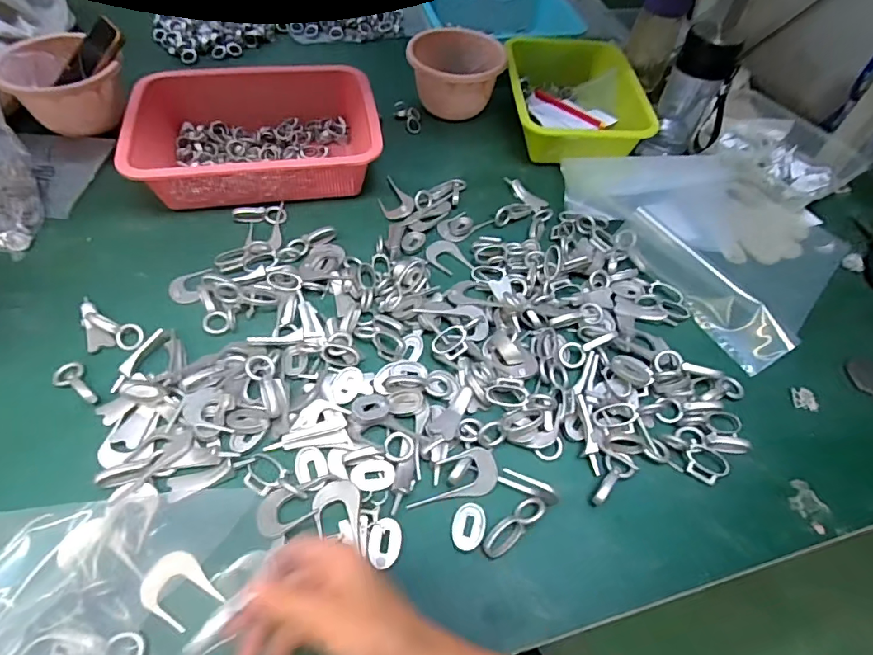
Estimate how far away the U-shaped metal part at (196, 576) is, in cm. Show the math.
Endpoints: (143, 578), (185, 631)
Physical size: about 5.1 cm
Apparent size = sqrt((185 - 143)^2 + (631 - 578)^2) = 68 px
Focal length: about 490 px
Depth = focal length * physical size / apparent size = 490 * 5.1 / 68 = 36.8 cm
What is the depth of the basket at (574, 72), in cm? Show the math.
Endpoints: (515, 108), (654, 109)
Physical size: about 22.0 cm
Apparent size = sqrt((654 - 515)^2 + (109 - 108)^2) = 139 px
Depth = focal length * physical size / apparent size = 490 * 22.0 / 139 = 77.6 cm
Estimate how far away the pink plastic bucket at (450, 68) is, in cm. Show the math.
Endpoints: (406, 59), (507, 59)
Physical size: about 15.7 cm
Apparent size = 507 - 406 = 101 px
Depth = focal length * physical size / apparent size = 490 * 15.7 / 101 = 76.2 cm
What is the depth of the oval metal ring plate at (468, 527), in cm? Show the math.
Endpoints: (468, 502), (468, 552)
Physical size: about 4.2 cm
Apparent size = 552 - 502 = 50 px
Depth = focal length * physical size / apparent size = 490 * 4.2 / 50 = 41.2 cm
